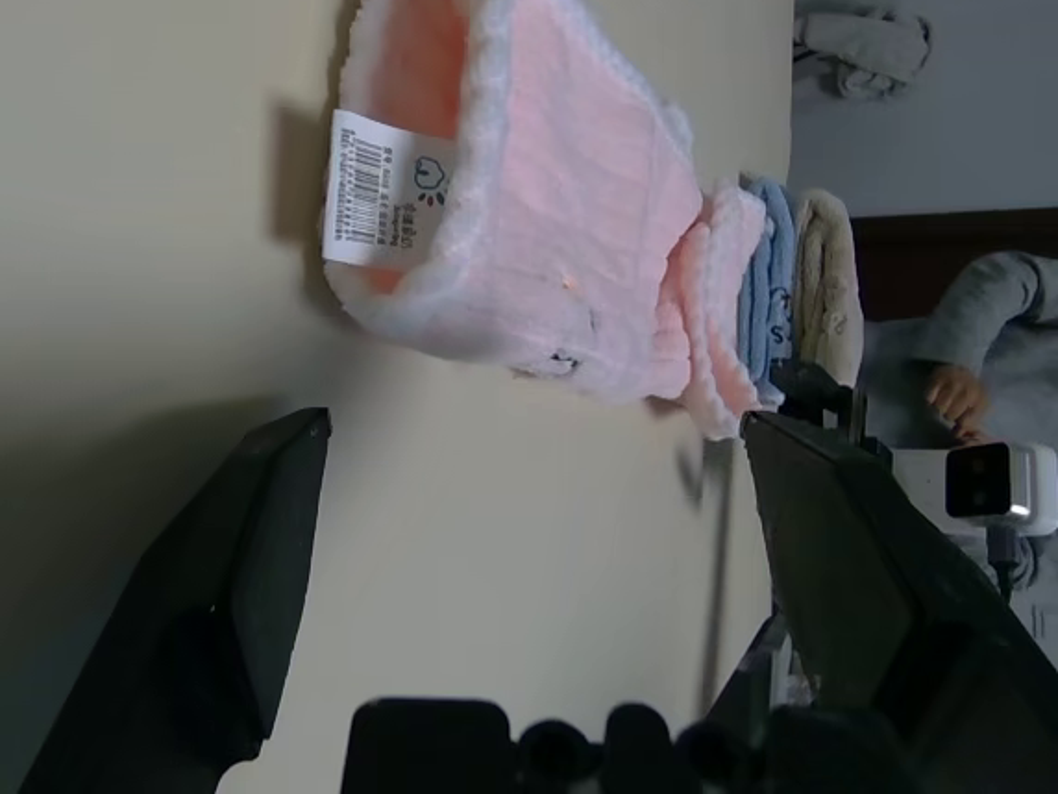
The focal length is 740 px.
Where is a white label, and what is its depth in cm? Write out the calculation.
Pixel: (387, 191)
Endpoints: (374, 267), (396, 128)
Span in the image = √((396 - 374)² + (267 - 128)²) = 141 px
Physical span ≈ 2.7 cm
Depth = focal length × physical span / span in the image = 740 × 2.7 / 141 = 14.2 cm
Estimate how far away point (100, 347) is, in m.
0.099
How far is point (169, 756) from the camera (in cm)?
7.2
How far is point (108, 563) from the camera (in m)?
0.101
